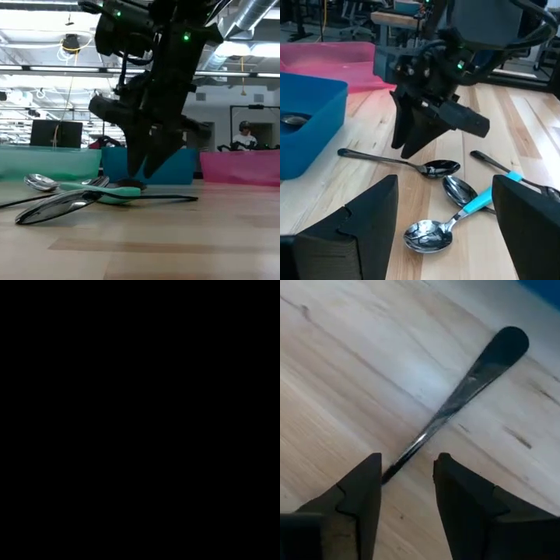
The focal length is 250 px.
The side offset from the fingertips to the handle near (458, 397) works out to 2.8 centimeters to the right.
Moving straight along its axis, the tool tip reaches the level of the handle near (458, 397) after 3.0 centimeters.
